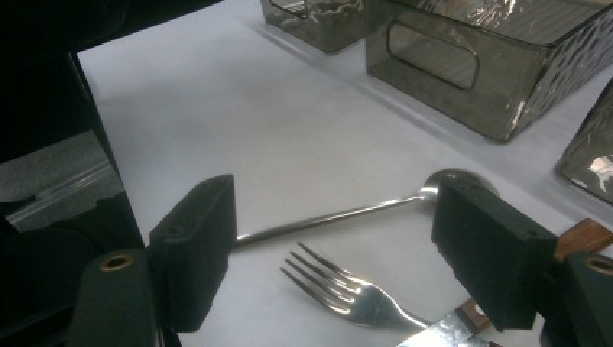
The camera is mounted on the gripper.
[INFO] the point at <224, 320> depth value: 6.9 in
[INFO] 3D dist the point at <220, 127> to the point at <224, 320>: 6.8 in
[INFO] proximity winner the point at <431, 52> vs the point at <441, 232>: the point at <441, 232>
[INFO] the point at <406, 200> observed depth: 8.1 in
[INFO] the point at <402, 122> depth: 10.3 in
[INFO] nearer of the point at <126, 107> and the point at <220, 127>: the point at <220, 127>
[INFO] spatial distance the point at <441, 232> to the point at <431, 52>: 7.2 in
